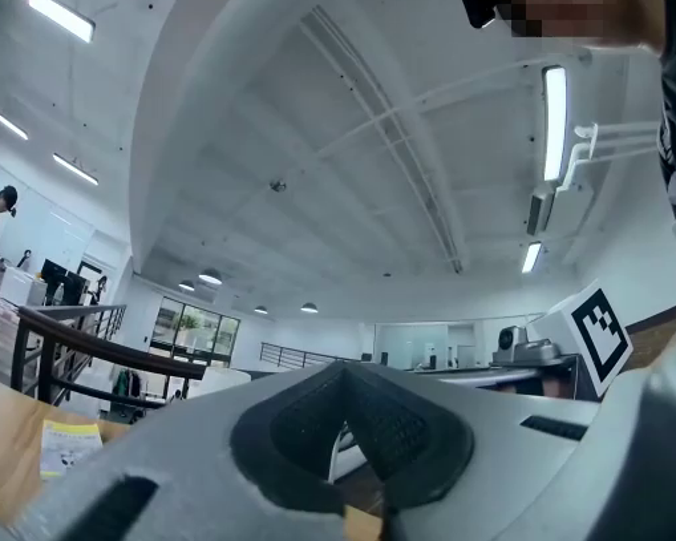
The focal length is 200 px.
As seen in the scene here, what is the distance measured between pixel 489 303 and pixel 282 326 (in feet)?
23.621

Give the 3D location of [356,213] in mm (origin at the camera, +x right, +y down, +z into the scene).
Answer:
(359, -1112, 3780)

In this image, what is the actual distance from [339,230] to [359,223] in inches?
20.87

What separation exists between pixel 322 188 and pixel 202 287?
6514 millimetres

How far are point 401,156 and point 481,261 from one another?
3885mm

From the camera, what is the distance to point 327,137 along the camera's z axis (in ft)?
7.904

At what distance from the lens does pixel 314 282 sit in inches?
290.05

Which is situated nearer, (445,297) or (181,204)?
(181,204)

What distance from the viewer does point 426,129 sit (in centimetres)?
194.0

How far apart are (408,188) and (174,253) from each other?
25.810ft

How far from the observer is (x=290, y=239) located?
5.004 metres

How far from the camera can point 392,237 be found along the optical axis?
14.358 feet

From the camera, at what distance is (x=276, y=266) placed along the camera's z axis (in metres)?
6.450

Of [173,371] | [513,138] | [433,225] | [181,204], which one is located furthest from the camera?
[181,204]

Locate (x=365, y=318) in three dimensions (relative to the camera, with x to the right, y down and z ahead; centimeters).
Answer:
(88.6, 153.3, 626.3)

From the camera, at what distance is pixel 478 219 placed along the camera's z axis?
3.269 metres

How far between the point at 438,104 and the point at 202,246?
6813mm

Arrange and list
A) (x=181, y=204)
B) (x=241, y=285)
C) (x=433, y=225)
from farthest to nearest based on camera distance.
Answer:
(x=241, y=285) > (x=181, y=204) > (x=433, y=225)

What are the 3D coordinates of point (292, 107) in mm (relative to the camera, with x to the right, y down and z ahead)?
(-570, -2020, 2028)

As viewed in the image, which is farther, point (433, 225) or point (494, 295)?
point (494, 295)

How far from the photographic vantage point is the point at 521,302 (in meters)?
3.972

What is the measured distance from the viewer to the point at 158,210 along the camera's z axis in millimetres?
3995

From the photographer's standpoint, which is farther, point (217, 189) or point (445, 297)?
point (445, 297)
